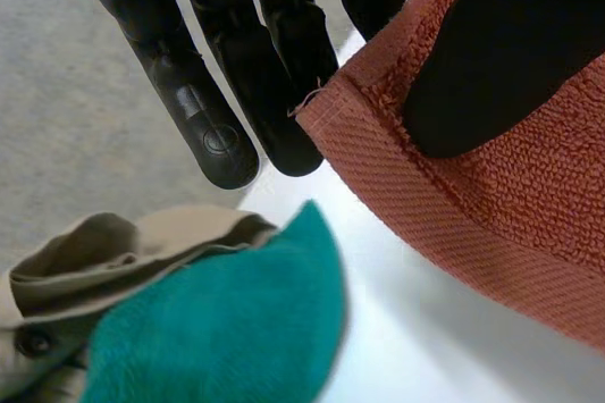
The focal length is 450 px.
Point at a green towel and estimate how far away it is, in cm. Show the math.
Pixel: (215, 358)
Endpoints: (99, 325), (341, 325)
Size in pixels = 341 - 99 = 242 px
Actual size ≈ 12.5 cm
Depth = focal length · actual size / size in pixels = 450 · 12.5 / 242 = 23.2 cm
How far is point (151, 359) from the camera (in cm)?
19.9
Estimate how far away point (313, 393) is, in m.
0.232
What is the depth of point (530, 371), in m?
0.166
